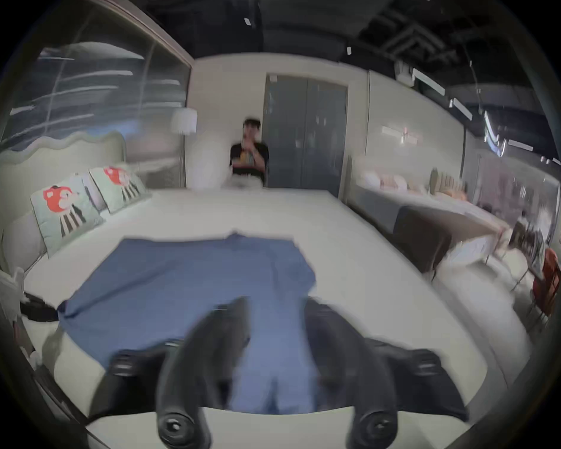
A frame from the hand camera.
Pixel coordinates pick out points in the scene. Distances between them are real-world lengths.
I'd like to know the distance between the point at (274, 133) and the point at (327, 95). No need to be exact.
118 cm
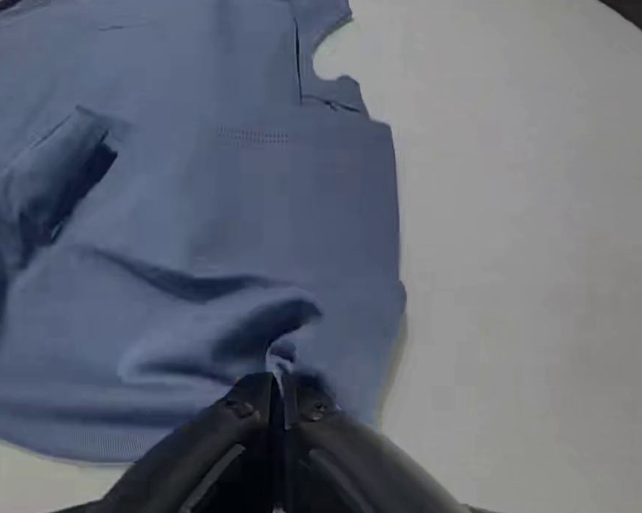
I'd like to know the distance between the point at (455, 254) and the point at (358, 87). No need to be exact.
12 cm
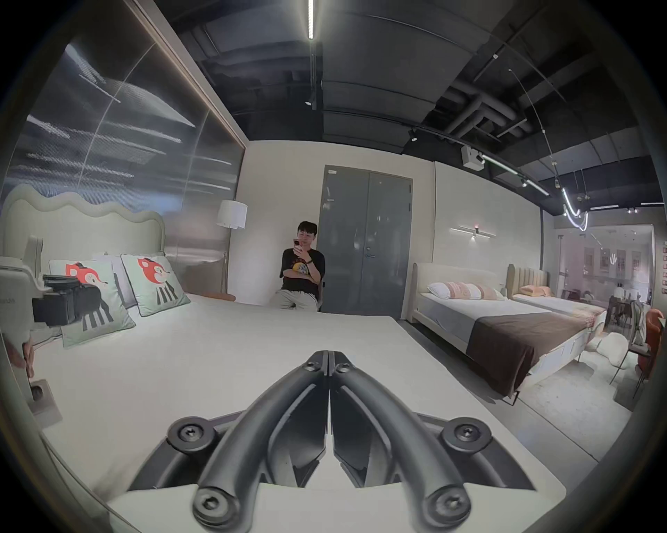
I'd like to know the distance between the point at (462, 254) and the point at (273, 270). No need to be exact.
316 cm
